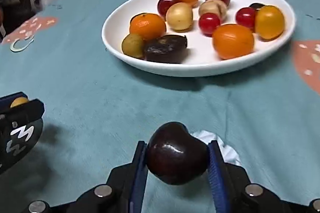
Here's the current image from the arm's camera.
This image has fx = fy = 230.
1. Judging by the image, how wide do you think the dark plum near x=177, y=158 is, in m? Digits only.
0.031
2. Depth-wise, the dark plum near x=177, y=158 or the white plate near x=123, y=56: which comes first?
dark plum
